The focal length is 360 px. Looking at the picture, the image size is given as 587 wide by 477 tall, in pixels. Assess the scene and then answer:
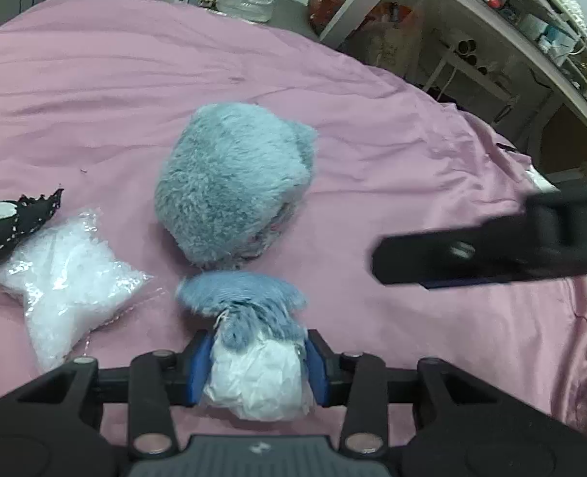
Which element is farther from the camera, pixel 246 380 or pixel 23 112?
pixel 23 112

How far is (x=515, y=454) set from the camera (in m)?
0.050

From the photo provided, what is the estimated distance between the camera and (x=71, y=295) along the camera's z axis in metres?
0.134

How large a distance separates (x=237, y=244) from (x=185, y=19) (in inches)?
15.29

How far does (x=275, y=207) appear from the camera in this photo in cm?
17.1

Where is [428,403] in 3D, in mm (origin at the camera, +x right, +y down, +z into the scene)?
(33, 39, 77)

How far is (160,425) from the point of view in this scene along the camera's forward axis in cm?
6.3

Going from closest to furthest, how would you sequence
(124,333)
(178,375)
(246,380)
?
(178,375), (246,380), (124,333)

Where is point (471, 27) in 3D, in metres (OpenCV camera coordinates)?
(0.511, -0.588, 0.796)

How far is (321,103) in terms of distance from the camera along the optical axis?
1.228 feet

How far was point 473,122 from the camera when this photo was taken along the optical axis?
0.580m

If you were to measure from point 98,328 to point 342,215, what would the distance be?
0.178m

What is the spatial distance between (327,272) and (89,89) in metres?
0.245

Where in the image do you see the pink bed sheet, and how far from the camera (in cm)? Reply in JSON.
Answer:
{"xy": [70, 89], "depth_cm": 24.4}

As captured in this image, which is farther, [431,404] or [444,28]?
[444,28]

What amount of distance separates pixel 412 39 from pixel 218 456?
971 mm

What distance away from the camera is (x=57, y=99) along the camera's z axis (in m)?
0.231

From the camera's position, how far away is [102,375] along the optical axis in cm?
8.6
